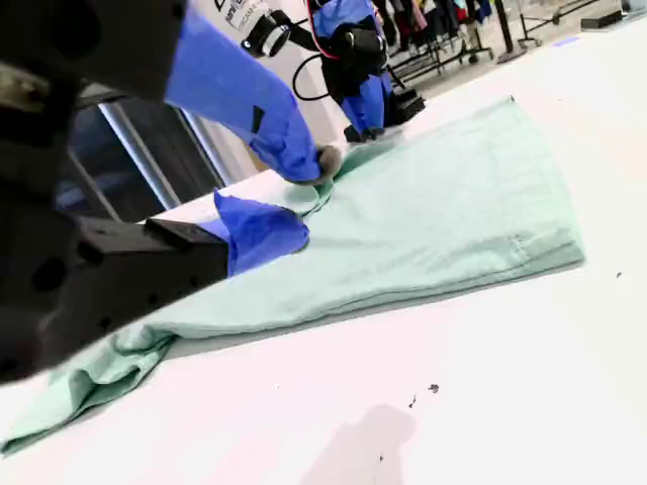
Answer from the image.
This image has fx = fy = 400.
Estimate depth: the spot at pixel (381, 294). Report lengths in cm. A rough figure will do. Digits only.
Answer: 31
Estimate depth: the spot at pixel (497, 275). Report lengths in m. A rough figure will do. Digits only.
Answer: 0.28
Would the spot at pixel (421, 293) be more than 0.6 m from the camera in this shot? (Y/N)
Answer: N
